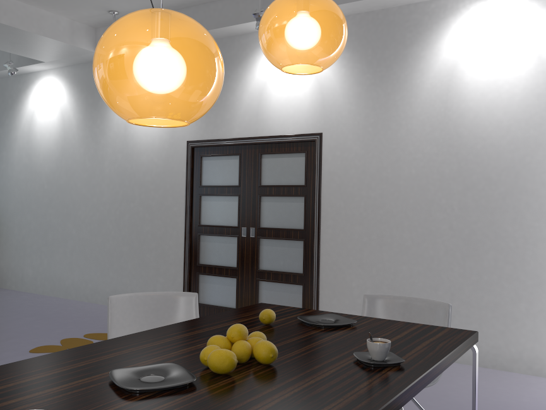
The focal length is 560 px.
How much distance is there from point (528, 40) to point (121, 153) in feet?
15.7

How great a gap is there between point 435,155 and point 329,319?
2.85 metres

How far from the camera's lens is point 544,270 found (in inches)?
179

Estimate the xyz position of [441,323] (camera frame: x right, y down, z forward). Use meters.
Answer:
(0.92, 0.64, 3.08)

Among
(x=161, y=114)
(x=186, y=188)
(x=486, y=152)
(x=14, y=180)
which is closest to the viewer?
(x=161, y=114)

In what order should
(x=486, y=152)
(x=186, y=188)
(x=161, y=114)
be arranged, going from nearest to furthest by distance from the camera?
(x=161, y=114), (x=486, y=152), (x=186, y=188)

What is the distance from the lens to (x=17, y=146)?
27.0ft

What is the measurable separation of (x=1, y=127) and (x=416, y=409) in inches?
292

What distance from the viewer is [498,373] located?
4.62m

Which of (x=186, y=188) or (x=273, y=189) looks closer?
(x=273, y=189)

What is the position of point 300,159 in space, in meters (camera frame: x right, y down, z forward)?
(0.28, -0.47, 5.76)

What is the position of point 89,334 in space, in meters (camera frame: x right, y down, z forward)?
(-1.82, 1.29, 5.55)

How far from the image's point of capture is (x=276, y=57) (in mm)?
2171

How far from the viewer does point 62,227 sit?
302 inches

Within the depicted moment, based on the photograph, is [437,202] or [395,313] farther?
[437,202]

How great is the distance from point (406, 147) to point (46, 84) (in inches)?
212

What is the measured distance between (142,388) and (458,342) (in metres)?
1.30

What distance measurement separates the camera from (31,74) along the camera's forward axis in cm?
810

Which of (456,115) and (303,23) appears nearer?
(303,23)

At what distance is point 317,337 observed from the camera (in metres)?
2.28

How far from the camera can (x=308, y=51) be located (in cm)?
211

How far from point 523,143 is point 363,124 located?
4.65 feet

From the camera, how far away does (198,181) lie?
6441 mm
